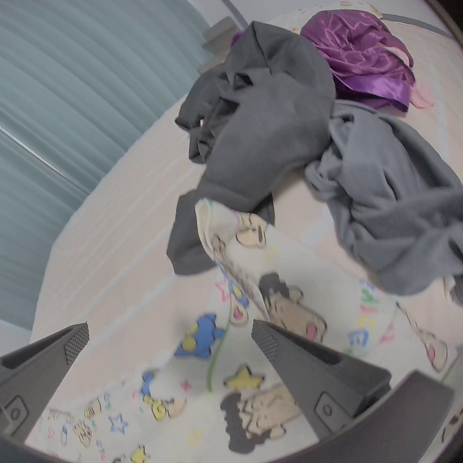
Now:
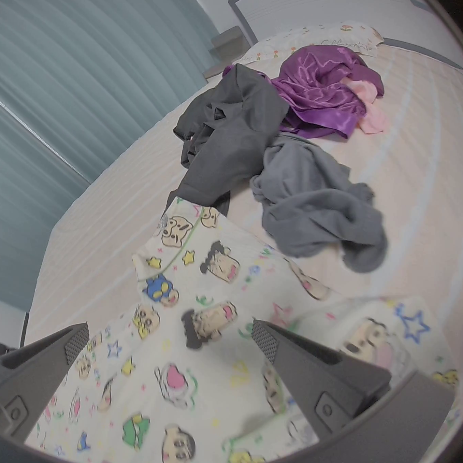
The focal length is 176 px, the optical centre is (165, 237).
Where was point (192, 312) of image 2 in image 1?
[238, 398]
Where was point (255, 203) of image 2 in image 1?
[317, 205]
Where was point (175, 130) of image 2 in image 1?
[178, 120]
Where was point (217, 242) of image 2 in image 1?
[272, 274]
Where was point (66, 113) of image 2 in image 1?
[57, 122]
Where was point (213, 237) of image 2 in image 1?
[263, 267]
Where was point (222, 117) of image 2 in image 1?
[247, 85]
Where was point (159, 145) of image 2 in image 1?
[159, 143]
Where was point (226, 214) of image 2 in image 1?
[274, 225]
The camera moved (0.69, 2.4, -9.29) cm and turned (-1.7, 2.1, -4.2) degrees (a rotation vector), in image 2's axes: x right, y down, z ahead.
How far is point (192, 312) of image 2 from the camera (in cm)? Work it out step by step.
Same point in image 1: (238, 398)
Lens distortion: too large to triangulate
Estimated depth ≈ 18.7 cm
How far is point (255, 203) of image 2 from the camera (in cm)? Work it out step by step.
Same point in image 1: (317, 205)
Lens distortion: too large to triangulate
Estimated depth ≈ 21.5 cm
